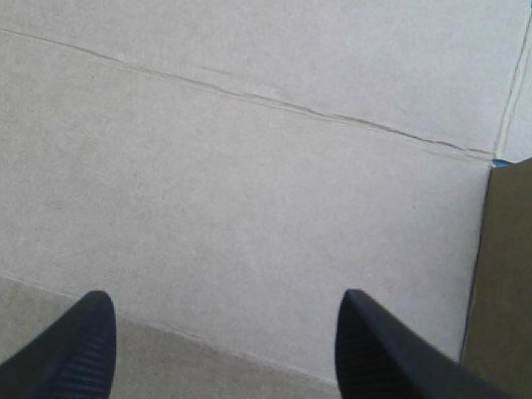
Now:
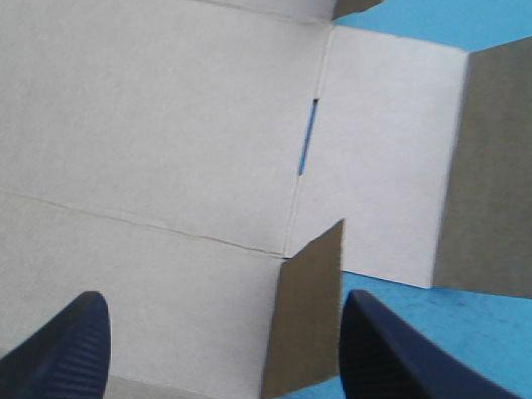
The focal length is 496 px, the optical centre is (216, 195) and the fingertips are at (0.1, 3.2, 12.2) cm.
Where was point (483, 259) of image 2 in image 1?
out of view
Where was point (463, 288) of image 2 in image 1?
out of view
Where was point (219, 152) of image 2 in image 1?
out of view
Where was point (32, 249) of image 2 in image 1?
[63, 125]
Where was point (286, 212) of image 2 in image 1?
[505, 76]
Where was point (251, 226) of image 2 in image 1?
[434, 101]
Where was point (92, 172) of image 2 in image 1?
[155, 1]
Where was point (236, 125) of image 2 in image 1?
out of view
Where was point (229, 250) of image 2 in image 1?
[392, 142]
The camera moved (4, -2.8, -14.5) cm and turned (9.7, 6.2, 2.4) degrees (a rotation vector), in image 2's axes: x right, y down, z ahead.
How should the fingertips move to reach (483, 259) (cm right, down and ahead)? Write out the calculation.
Same point in image 1: out of view, so can't triangulate
Depth by eye ≈ 32.7 cm
Right of the camera ≈ 17.3 cm
Down from the camera ≈ 4.2 cm
From the fingertips = (right, down, depth) - fingertips = (17.3, 4.2, 32.7) - (0.1, 3.2, 12.2) = (17.2, 1.0, 20.5) cm
Between the fingers? no
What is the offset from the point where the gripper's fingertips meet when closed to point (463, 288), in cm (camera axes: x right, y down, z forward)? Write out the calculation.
Same point in image 1: out of view, so can't triangulate
Depth by eye ≈ 33.3 cm
Right of the camera ≈ 16.4 cm
Down from the camera ≈ 6.2 cm
From the fingertips = (right, down, depth) - fingertips = (16.4, 6.2, 33.3) - (0.1, 3.2, 12.2) = (16.3, 3.0, 21.1) cm
Between the fingers? no
